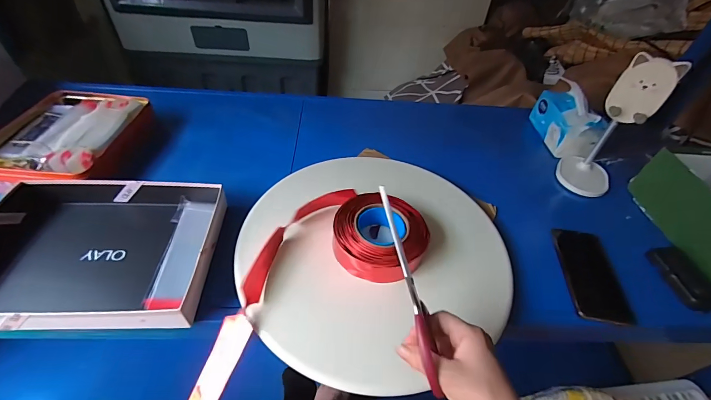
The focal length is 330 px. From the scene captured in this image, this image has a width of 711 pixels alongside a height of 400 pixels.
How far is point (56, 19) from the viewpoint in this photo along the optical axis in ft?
4.12

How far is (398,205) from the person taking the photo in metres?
0.51

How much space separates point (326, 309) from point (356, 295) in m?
0.04

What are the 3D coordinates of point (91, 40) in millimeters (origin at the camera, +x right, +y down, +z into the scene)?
(-1123, -680, 1414)

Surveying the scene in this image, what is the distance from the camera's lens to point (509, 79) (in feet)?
3.74

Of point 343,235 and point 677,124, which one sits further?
point 677,124

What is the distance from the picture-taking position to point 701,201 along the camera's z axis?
0.54m

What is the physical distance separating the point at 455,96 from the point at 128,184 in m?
1.07

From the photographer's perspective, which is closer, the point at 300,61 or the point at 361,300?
the point at 361,300

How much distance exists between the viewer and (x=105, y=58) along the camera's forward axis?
1494mm

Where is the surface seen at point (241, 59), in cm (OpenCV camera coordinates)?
(-44.4, -54.6, 129.3)

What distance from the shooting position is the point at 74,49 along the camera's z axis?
1.36 meters

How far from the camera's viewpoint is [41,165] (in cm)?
52.0

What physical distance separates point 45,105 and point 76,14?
1011mm

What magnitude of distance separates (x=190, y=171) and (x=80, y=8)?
126.9cm

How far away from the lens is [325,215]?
521mm

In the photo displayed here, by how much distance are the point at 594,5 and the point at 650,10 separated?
0.567 feet

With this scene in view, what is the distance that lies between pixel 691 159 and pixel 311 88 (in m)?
1.17

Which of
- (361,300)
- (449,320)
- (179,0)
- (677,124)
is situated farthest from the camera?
(179,0)

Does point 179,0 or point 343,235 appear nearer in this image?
point 343,235

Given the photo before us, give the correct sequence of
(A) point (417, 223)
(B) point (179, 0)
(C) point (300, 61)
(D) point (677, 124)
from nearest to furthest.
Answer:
(A) point (417, 223)
(D) point (677, 124)
(B) point (179, 0)
(C) point (300, 61)

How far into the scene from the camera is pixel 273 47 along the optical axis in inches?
48.75

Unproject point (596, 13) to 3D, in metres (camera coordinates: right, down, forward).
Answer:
(0.881, -0.682, 1.215)
